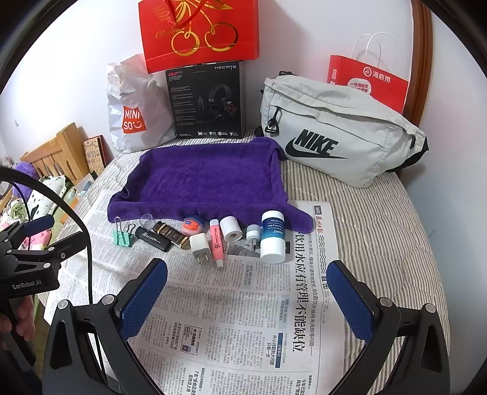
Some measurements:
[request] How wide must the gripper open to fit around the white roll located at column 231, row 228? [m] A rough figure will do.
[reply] I'd put it at 0.03 metres.
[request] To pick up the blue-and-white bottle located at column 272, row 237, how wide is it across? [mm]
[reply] I'd estimate 35 millimetres.
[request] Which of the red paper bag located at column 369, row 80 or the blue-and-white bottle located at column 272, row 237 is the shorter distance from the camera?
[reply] Should be the blue-and-white bottle.
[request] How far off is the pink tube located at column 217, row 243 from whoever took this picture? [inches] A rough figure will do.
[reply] Around 11 inches.
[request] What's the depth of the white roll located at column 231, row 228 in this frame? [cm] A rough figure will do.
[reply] Roughly 28 centimetres from the viewpoint.
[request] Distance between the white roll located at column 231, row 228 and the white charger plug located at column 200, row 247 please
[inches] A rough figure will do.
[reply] Somewhere around 2 inches.
